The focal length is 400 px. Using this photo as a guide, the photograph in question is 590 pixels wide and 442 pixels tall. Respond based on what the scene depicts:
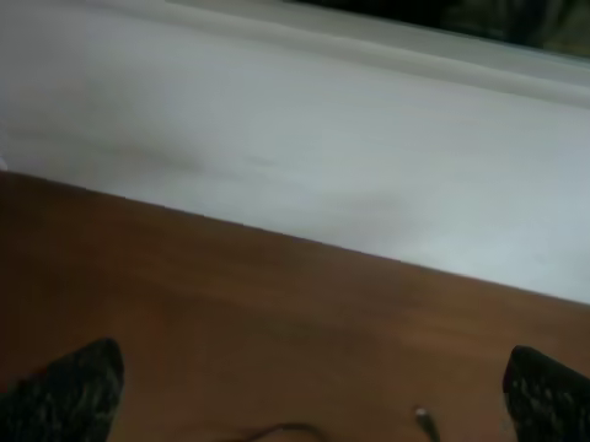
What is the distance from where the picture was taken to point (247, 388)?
0.572 metres

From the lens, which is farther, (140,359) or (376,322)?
(376,322)

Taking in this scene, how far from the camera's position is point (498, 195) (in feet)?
1.782

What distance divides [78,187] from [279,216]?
1.319 feet

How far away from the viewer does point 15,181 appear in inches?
31.28

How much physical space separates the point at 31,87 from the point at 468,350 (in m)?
0.783

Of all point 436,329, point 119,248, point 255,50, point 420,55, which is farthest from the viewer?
point 119,248

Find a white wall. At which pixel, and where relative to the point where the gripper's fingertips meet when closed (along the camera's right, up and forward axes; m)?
(358,160), offset (0.084, 0.120, 0.466)

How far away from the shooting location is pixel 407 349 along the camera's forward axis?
0.617 m

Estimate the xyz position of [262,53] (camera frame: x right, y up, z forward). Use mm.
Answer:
(-38, 199, 476)

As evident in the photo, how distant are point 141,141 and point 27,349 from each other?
1.131ft

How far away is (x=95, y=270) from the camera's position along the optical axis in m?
0.680

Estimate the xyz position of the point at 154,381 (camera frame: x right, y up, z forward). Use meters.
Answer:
(-0.197, -0.226, 0.575)

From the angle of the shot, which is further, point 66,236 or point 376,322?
point 66,236

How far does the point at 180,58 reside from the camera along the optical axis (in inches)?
20.12

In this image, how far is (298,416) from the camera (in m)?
0.551

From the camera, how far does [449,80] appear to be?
440 mm

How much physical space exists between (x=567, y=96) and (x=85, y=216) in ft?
2.517
